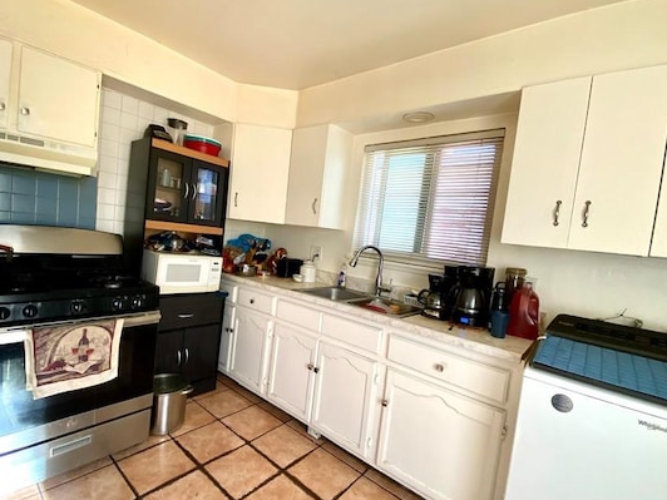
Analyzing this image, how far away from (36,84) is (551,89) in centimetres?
251

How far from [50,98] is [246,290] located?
1562 millimetres

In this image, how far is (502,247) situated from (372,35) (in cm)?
138

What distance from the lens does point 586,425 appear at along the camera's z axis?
1.12 meters

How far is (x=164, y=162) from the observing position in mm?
2224

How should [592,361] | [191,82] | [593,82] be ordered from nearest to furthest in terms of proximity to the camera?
1. [592,361]
2. [593,82]
3. [191,82]

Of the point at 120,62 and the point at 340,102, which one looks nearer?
the point at 120,62

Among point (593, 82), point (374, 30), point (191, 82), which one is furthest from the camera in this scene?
point (191, 82)

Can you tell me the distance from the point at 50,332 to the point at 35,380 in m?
0.20

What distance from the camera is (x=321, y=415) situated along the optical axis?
6.50 feet

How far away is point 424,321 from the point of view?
1743 millimetres

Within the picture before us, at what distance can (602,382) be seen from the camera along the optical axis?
1.10m

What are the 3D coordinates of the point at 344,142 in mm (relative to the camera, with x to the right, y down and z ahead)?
(74, -834, 2612)

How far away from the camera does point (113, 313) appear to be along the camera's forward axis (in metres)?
1.56

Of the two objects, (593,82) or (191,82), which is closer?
(593,82)

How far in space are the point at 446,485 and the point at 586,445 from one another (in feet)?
2.21

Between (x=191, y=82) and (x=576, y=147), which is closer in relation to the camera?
(x=576, y=147)

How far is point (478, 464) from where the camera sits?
1454 millimetres

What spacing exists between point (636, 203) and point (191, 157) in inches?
96.8

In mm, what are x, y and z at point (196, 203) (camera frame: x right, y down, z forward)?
(-1026, -343, 2426)

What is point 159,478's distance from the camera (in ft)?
5.09

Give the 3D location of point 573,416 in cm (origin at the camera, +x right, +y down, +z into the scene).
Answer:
(79, 55, 113)

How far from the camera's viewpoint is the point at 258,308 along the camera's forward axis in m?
2.33
